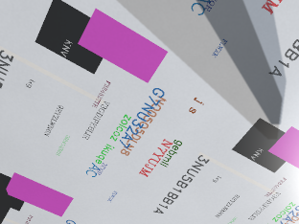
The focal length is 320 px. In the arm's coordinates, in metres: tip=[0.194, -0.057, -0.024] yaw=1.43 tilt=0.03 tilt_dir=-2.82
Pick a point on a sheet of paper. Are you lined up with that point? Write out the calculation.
Sheet of paper: pixel (162, 104)
Where the gripper would land: (165, 149)
Error right in the image ≈ 0.001 m
Error up in the image ≈ 0.017 m
Image right, in the arm's axes = (cos(yaw), sin(yaw)) = (cos(1.43), sin(1.43)) = (0.140, 0.990)
Image up, in the arm's axes = (-sin(yaw), cos(yaw)) = (-0.990, 0.140)
Move = error right × image right + error up × image up = 0.001 × (0.140, 0.990) + 0.017 × (-0.990, 0.140) = (-0.017, 0.003) m
New position = tip + move = (0.194, -0.057) + (-0.017, 0.003) = (0.177, -0.054) m
Distance to move = √((-0.017)² + 0.003²) = 0.017 m
Lined up (within 0.02 m)? 0.017 < 0.02, so yes
